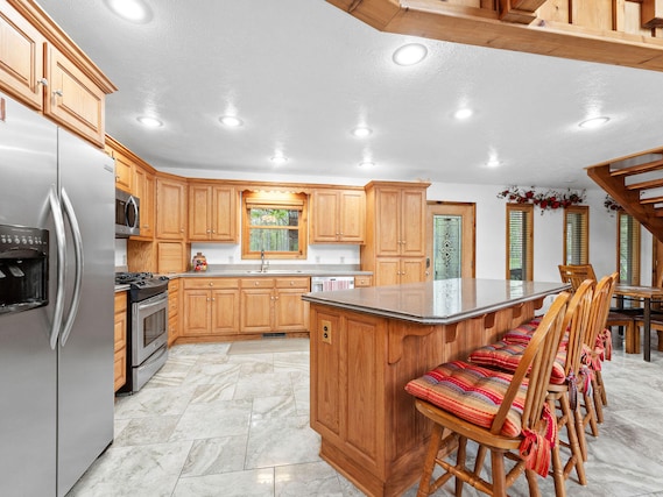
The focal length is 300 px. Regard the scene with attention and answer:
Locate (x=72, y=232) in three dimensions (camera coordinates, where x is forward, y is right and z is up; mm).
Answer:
(1365, -1205, 76)

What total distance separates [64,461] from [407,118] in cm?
333

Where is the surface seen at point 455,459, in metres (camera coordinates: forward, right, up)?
(1.72, 0.71, -1.21)

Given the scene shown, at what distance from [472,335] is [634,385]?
2056 millimetres

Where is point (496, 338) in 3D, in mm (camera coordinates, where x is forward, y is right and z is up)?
(2185, 1196, -651)

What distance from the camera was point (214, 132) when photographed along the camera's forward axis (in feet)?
10.5

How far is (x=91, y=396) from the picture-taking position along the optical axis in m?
1.54

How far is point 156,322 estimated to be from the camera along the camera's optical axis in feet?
9.57

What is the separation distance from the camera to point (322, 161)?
424cm

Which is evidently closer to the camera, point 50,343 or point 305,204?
point 50,343

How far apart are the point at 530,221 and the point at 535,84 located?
14.0ft

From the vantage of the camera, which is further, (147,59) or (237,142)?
(237,142)

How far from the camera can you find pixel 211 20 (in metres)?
1.64

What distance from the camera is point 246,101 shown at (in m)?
2.55

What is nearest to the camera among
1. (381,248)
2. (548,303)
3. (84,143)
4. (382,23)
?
(382,23)

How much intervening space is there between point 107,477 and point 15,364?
35.8 inches

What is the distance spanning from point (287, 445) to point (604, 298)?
83.3 inches

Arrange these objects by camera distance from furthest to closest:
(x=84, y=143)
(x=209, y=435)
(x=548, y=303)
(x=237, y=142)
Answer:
(x=548, y=303) > (x=237, y=142) > (x=209, y=435) > (x=84, y=143)

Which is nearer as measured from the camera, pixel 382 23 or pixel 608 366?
pixel 382 23

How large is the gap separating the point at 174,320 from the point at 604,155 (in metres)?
5.98

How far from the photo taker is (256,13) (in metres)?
1.60

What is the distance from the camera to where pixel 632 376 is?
9.56 feet

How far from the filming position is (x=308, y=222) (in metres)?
4.82
